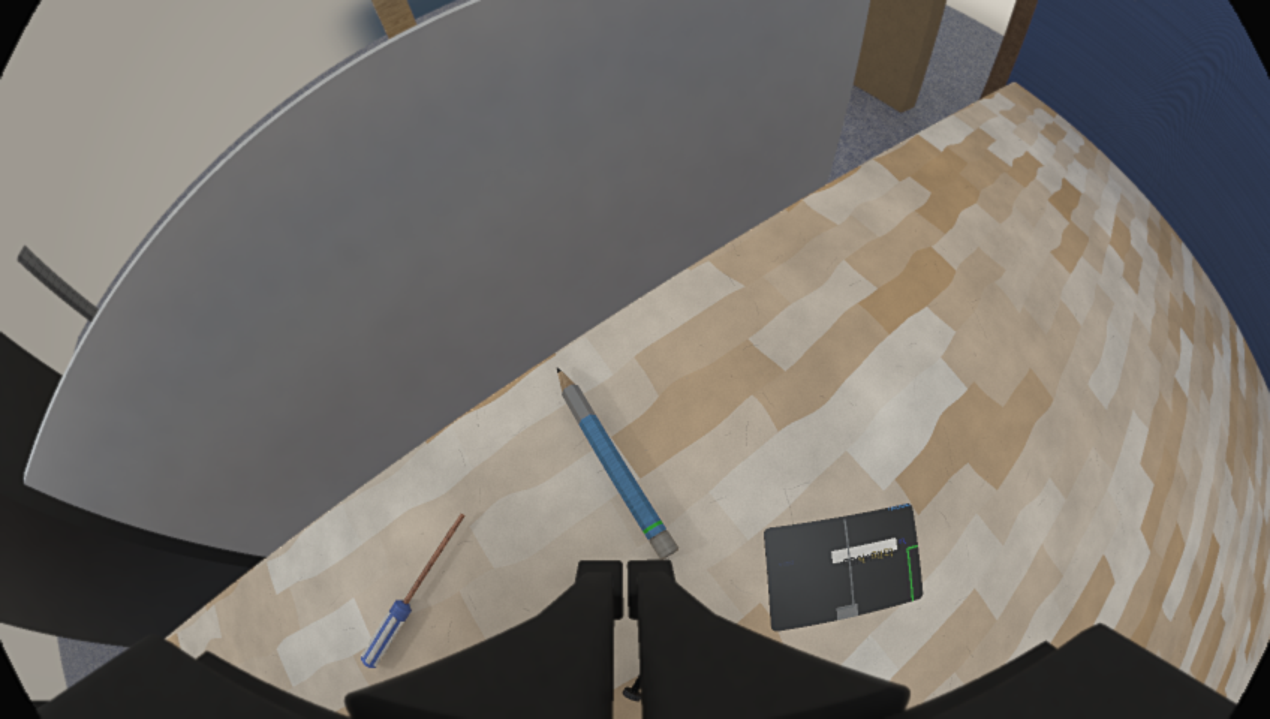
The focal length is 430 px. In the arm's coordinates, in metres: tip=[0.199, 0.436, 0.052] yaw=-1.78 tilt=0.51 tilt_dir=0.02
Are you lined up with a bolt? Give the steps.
Bolt: at (634, 691)
Spot straight below the gripper: (654, 565)
Offset right in the image ≈ -0.011 m
Offset up in the image ≈ -0.065 m
Image right, in the arm's axes = (cos(yaw), sin(yaw)) = (cos(-1.78), sin(-1.78)) = (-0.208, -0.978)
Image up, in the arm's axes = (-sin(yaw), cos(yaw)) = (0.978, -0.208)
Move = offset right × image right + offset up × image up = -0.011 × (-0.208, -0.978) + (-0.065) × (0.978, -0.208) = (-0.061, 0.024) m
Goal = tip + move = (0.199, 0.436) + (-0.061, 0.024) = (0.138, 0.460) m
Distance to move = √((-0.061)² + 0.024²) = 0.066 m
Lined up (within 0.02 m)? 0.066 ≥ 0.02, so no
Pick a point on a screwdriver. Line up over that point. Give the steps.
Screwdriver: at (400, 611)
Spot straight below the gripper: (654, 565)
Offset right in the image ≈ -0.138 m
Offset up in the image ≈ -0.035 m
Image right, in the arm's axes = (cos(yaw), sin(yaw)) = (cos(-1.78), sin(-1.78)) = (-0.208, -0.978)
Image up, in the arm's axes = (-sin(yaw), cos(yaw)) = (0.978, -0.208)
Move = offset right × image right + offset up × image up = -0.138 × (-0.208, -0.978) + (-0.035) × (0.978, -0.208) = (-0.006, 0.142) m
Goal = tip + move = (0.199, 0.436) + (-0.006, 0.142) = (0.193, 0.578) m
Distance to move = √((-0.006)² + 0.142²) = 0.142 m
Lined up before moving (within 0.02 m)? 0.142 ≥ 0.02, so no
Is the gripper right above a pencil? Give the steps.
Pencil: at (617, 469)
Spot straight below the gripper: (654, 565)
Offset right in the image ≈ -0.016 m
Offset up in the image ≈ 0.049 m
Image right, in the arm's axes = (cos(yaw), sin(yaw)) = (cos(-1.78), sin(-1.78)) = (-0.208, -0.978)
Image up, in the arm's axes = (-sin(yaw), cos(yaw)) = (0.978, -0.208)
Move = offset right × image right + offset up × image up = -0.016 × (-0.208, -0.978) + 0.049 × (0.978, -0.208) = (0.051, 0.005) m
Goal = tip + move = (0.199, 0.436) + (0.051, 0.005) = (0.250, 0.441) m
Distance to move = √(0.051² + 0.005²) = 0.051 m
Lined up (within 0.02 m)? 0.051 ≥ 0.02, so no
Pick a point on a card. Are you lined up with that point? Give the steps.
Card: at (842, 566)
Spot straight below the gripper: (654, 565)
Offset right in the image ≈ 0.095 m
Offset up in the image ≈ -0.010 m
Image right, in the arm's axes = (cos(yaw), sin(yaw)) = (cos(-1.78), sin(-1.78)) = (-0.208, -0.978)
Image up, in the arm's axes = (-sin(yaw), cos(yaw)) = (0.978, -0.208)
Move = offset right × image right + offset up × image up = 0.095 × (-0.208, -0.978) + (-0.010) × (0.978, -0.208) = (-0.030, -0.091) m
Goal = tip + move = (0.199, 0.436) + (-0.030, -0.091) = (0.169, 0.345) m
Distance to move = √((-0.030)² + (-0.091)²) = 0.096 m
Lined up (within 0.02 m)? 0.096 ≥ 0.02, so no
